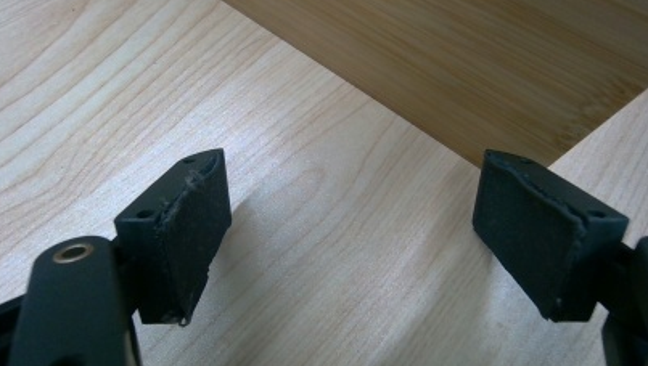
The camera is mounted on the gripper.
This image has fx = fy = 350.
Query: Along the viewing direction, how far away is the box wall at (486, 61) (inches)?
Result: 3.1 inches
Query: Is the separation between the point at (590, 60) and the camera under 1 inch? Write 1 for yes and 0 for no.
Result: 0
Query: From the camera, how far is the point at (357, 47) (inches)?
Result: 4.2 inches
